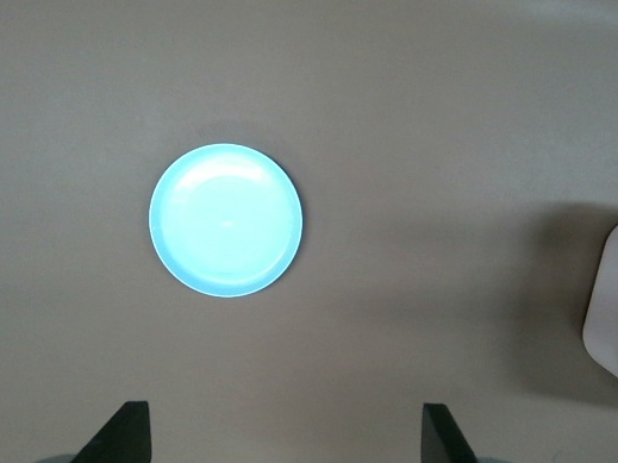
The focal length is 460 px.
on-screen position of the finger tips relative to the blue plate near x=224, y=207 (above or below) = below
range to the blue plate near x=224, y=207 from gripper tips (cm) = 43.5
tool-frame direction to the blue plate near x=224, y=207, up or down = up
